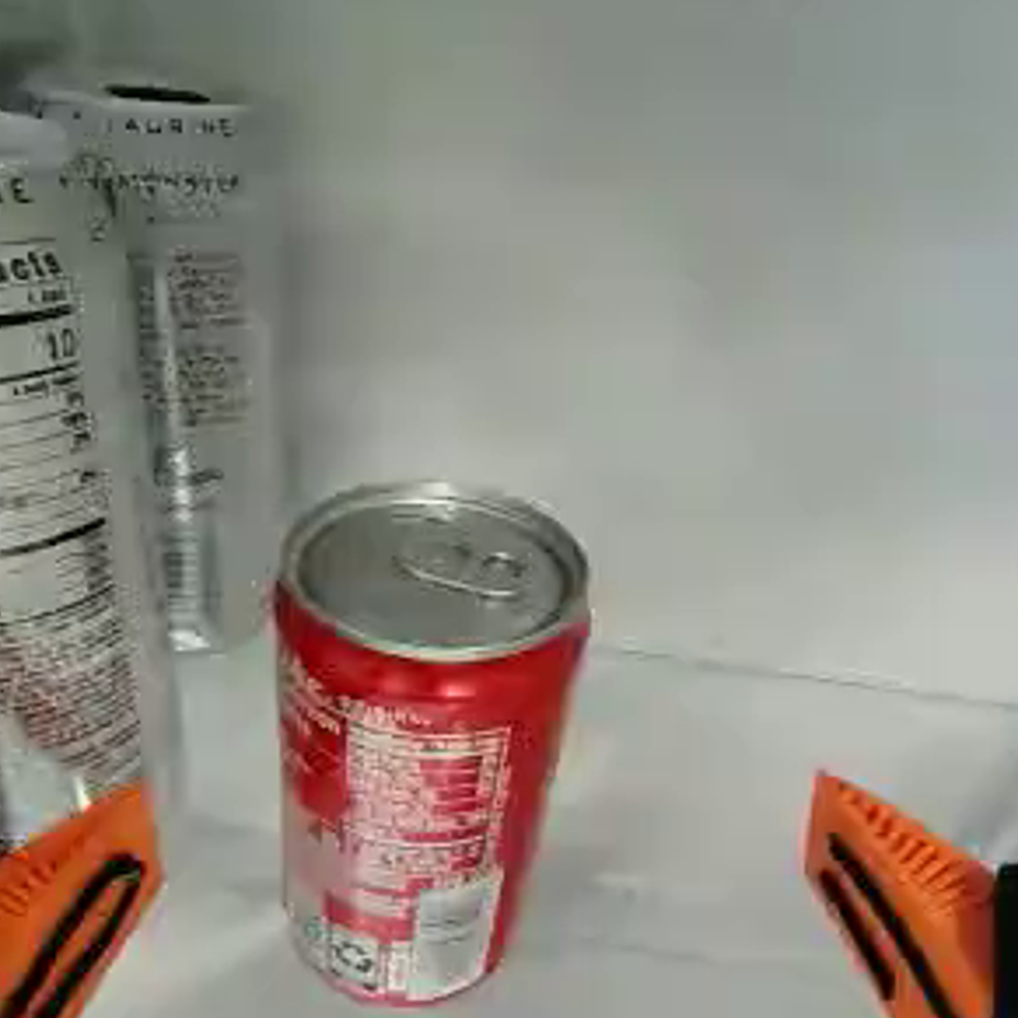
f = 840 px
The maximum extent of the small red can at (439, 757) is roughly 11.2 centimeters.
